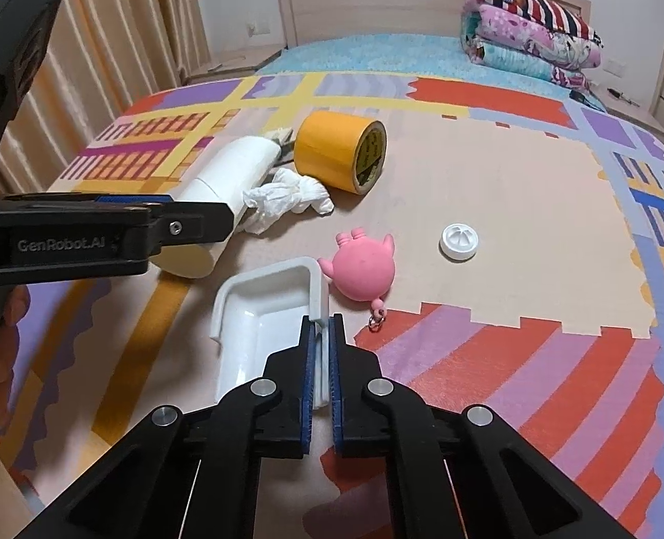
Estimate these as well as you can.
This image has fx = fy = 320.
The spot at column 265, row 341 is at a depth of 13.8 centimetres.
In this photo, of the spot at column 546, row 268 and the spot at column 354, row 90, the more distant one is the spot at column 354, row 90.
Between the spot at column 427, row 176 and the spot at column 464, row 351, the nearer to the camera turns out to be the spot at column 464, row 351.
